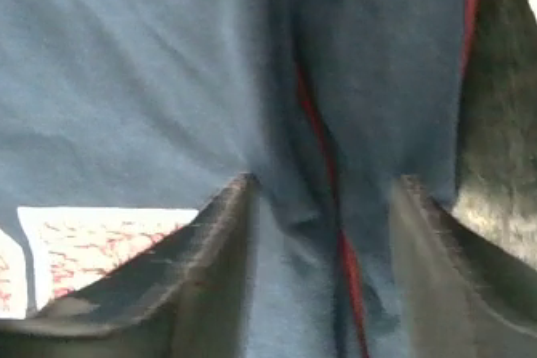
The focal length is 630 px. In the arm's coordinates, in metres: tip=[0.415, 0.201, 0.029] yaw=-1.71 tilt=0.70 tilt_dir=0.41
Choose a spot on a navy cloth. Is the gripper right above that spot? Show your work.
Navy cloth: pixel (96, 60)
Going straight down, the gripper lands at: (322, 189)
Error right in the picture ~ -0.052 m
Error up in the picture ~ 0.030 m
Picture right, in the arm's axes = (cos(yaw), sin(yaw)) = (cos(-1.71), sin(-1.71)) = (-0.139, -0.990)
Picture up, in the arm's axes = (-sin(yaw), cos(yaw)) = (0.990, -0.139)
Move = error right * picture right + error up * picture up = -0.052 * (-0.139, -0.990) + 0.030 * (0.990, -0.139) = (0.037, 0.047) m
Goal = tip + move = (0.415, 0.201) + (0.037, 0.047) = (0.452, 0.248) m
Distance to move = sqrt(0.037**2 + 0.047**2) = 0.060 m
Lined up (within 0.02 m)? 0.060 >= 0.02, so no
